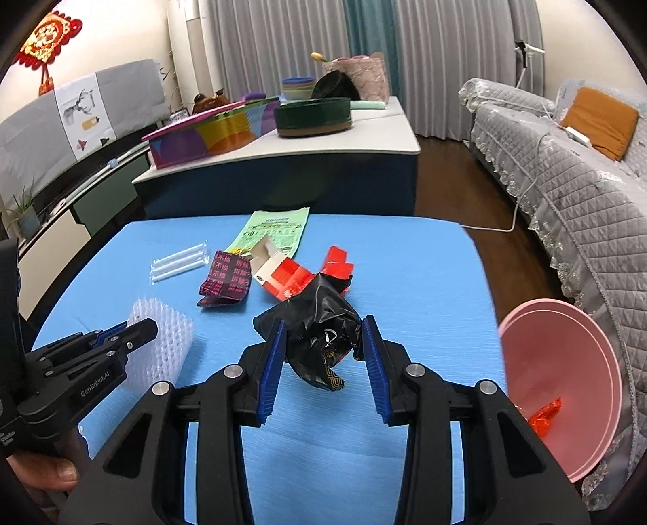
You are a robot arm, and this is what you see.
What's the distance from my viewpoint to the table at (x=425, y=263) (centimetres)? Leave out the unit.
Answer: 26.6
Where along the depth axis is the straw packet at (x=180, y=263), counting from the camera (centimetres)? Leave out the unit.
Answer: 31.2
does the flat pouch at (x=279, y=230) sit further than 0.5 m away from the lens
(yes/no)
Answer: No.
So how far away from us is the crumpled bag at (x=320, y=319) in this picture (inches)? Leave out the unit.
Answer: 4.8
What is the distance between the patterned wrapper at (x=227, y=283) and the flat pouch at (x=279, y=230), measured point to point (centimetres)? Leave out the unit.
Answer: 11.2
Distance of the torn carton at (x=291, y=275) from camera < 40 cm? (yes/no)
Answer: Yes.
